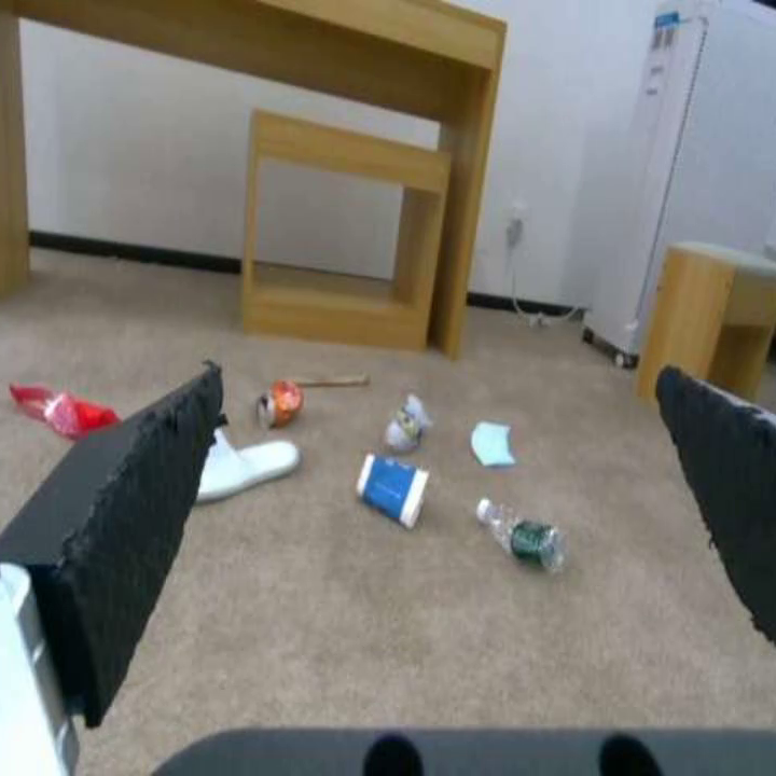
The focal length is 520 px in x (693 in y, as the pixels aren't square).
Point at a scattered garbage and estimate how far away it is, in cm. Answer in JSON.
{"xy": [392, 487], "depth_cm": 91.7}
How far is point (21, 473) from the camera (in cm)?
82.8
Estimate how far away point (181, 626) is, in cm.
65.3
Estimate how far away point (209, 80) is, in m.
1.88
